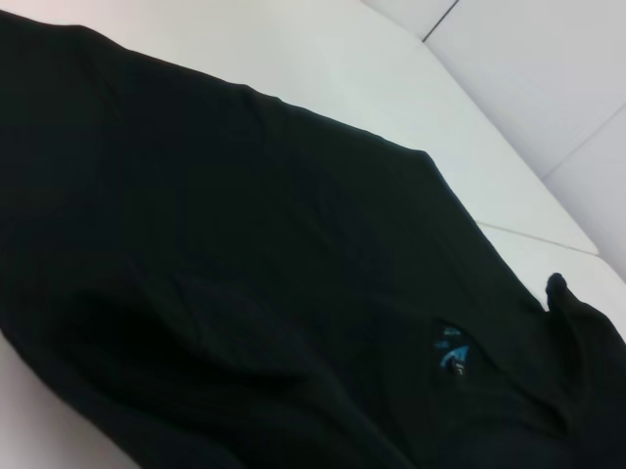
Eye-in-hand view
Find the depth of the spot at pixel (555,15).
(A) 104 cm
(B) 196 cm
=> A
How much further from the lens than the spot at pixel (61,419) is the spot at pixel (290,259)?
(A) 16 cm
(B) 8 cm
=> A
I want to know how far the spot at pixel (290,259) is from the spot at pixel (555,15).
(A) 89 cm
(B) 45 cm
(C) 177 cm
=> A
I'd like the distance from the camera to the spot at pixel (381,86).
(A) 171 cm
(B) 37 cm
(C) 79 cm
(D) 17 cm
=> C
Find the depth of the spot at pixel (143,411).
(A) 23 cm
(B) 44 cm
(C) 84 cm
=> A
In this picture, how far from the camera is the spot at pixel (603,124)?
(A) 59 cm
(B) 97 cm
=> B
Give an estimate of the distance between the spot at pixel (603,124) and the spot at pixel (381,86).
(A) 4 cm
(B) 9 cm
(C) 20 cm
(D) 42 cm
=> D
